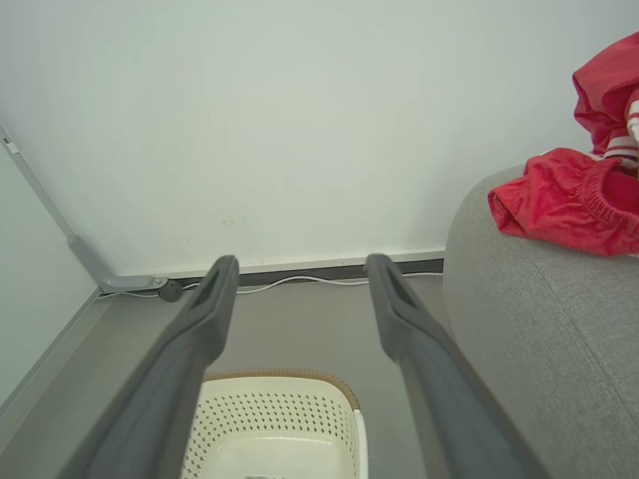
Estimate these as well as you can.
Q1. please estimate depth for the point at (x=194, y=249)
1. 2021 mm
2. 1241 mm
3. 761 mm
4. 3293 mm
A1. 3.

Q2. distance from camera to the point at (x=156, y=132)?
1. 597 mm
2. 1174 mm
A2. 1.

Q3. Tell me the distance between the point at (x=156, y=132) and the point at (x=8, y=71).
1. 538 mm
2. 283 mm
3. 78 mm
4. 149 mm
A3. 2.

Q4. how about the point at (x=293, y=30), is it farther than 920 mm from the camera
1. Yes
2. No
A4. 2.

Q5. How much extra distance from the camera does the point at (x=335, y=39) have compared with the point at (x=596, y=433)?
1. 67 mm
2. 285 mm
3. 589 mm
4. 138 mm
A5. 2.

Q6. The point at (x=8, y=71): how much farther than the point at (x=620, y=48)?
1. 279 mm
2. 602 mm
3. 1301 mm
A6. 1.

